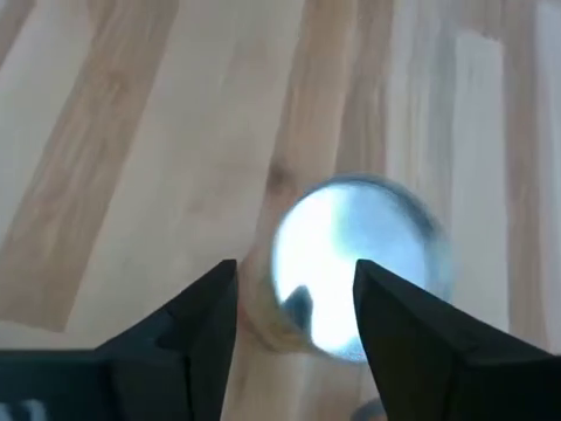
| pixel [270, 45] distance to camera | 28 centimeters |
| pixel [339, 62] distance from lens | 29 centimeters |
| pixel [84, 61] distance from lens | 24 centimeters |
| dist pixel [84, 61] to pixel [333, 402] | 26 centimeters |
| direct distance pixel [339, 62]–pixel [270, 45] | 5 centimeters |
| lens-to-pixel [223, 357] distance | 8 centimeters |
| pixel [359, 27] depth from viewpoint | 31 centimeters |
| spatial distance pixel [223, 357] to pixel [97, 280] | 15 centimeters |
